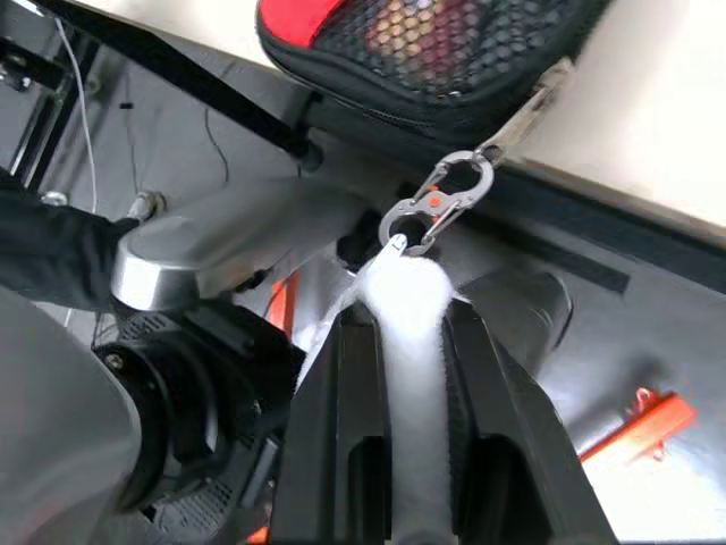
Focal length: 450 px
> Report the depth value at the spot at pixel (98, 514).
Close to 161 mm.
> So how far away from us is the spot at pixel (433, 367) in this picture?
It's 75 mm away.
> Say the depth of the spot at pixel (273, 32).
Close to 186 mm.
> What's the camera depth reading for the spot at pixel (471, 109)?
Estimated at 153 mm.
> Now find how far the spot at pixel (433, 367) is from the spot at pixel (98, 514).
About 156 mm apart.
